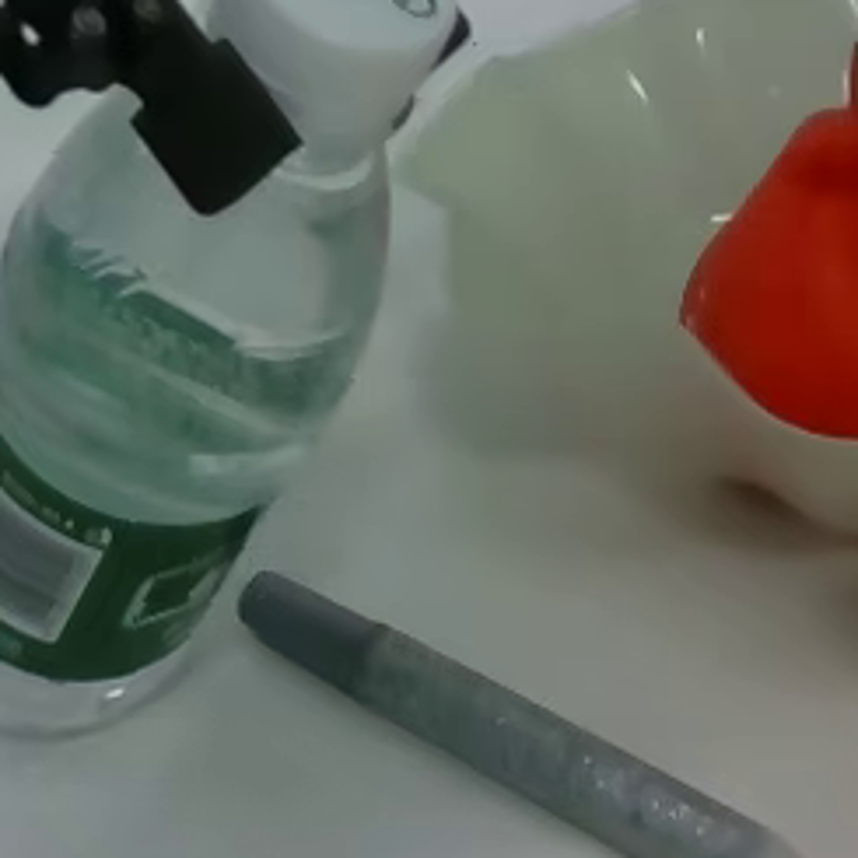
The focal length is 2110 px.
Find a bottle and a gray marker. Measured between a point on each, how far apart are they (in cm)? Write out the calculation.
Bottle: pixel (162, 355), depth ≈ 33.3 cm
Gray marker: pixel (677, 831), depth ≈ 34.3 cm
Difference in the image plane ≈ 11.3 cm
Depth difference = 34.3 − 33.3 = 1.0 cm
Distance = √(difference in the image plane² + depth difference²) = √(11.3² + 1.0²) = 11.3 cm
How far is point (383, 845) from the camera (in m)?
0.364
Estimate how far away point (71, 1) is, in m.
0.295
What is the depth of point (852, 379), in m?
0.404
